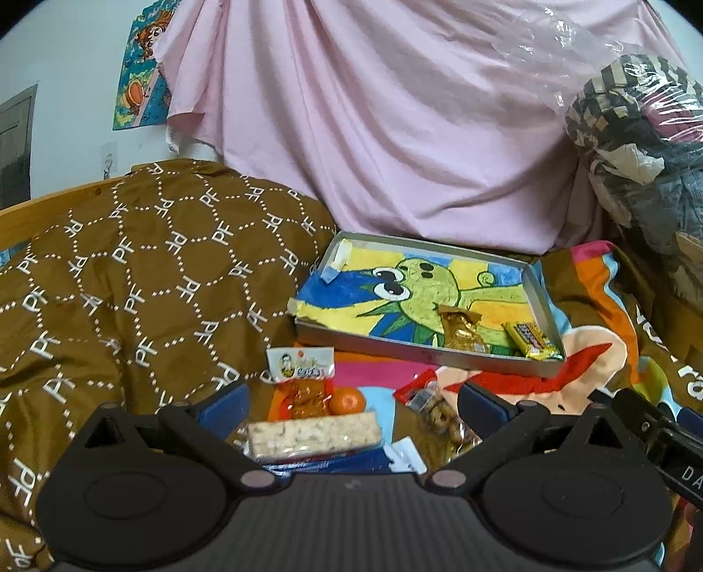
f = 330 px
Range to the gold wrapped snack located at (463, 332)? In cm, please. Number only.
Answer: 41.2
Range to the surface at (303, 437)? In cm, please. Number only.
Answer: 27.3
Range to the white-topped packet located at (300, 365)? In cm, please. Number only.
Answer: 35.3
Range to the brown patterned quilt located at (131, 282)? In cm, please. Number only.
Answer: 32.9
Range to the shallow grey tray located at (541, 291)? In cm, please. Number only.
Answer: 46.4
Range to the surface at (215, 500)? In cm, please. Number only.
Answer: 5.0
